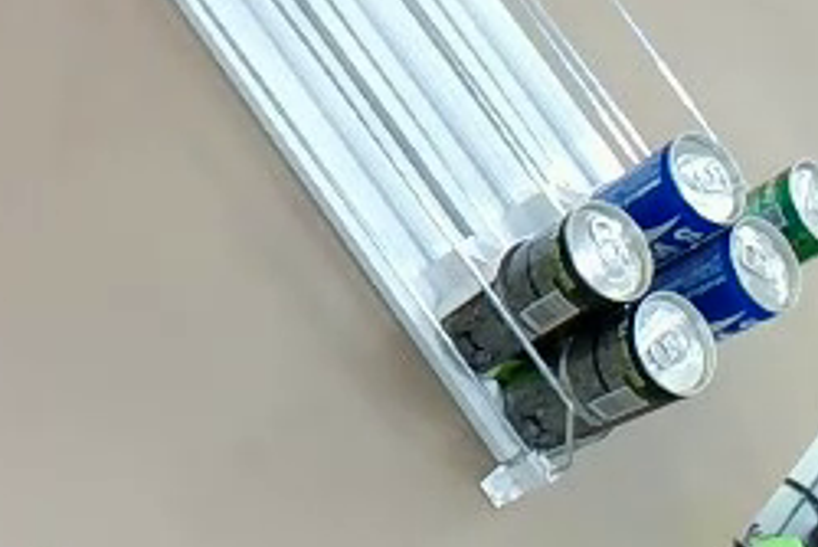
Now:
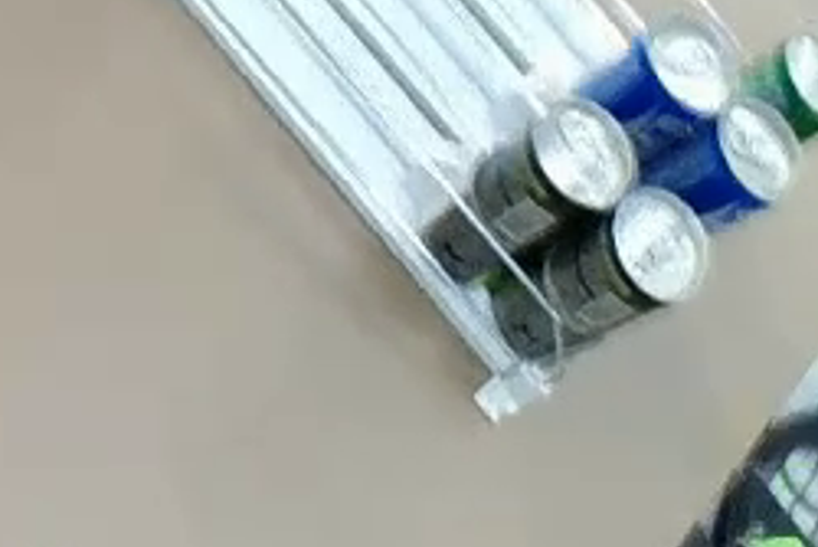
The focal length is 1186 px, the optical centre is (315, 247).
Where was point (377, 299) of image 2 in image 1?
[395, 381]
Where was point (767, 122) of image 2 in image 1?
[771, 241]
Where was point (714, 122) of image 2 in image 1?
[727, 235]
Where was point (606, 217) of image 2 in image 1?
[628, 312]
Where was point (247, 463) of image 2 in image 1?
[266, 523]
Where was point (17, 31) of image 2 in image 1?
[78, 91]
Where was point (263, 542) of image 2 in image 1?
out of view
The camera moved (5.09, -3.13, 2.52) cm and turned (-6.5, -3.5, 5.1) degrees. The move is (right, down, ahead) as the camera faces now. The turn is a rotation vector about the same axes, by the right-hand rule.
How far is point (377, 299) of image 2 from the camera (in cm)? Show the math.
Match in image 1: (395, 381)
Lens distortion: small
Corrected for the turn = (395, 381) rotated by (6.5, 3.5, -5.1) degrees = (473, 236)
Shift in x = 473 - 377 = 96 px
Pixels from centre = 473 - 315 = 158 px
Depth = (focal length * move right - pixels from centre * move ahead) / shift = (1186 * 5.09 - 158 * 2.52) / 96 = (6036.74 - 398.16) / 96 = 5638.58 / 96 = 58.7 cm
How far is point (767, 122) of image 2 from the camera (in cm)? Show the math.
Match in image 1: (771, 241)
Lens distortion: too large to triangulate
Estimated depth ≈ 53.4 cm
